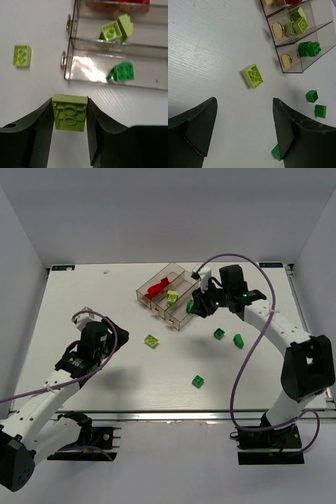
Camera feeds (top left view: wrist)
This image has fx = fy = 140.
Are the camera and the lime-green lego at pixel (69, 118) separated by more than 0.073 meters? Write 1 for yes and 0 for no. 1
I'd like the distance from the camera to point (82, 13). around 0.313 meters
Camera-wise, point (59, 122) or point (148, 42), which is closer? point (59, 122)
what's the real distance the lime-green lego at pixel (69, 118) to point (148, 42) around 0.271 meters
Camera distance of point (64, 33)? around 0.323 meters
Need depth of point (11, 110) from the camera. around 0.305 meters
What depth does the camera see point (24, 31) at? around 0.324 meters
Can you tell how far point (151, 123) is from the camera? around 0.302 meters
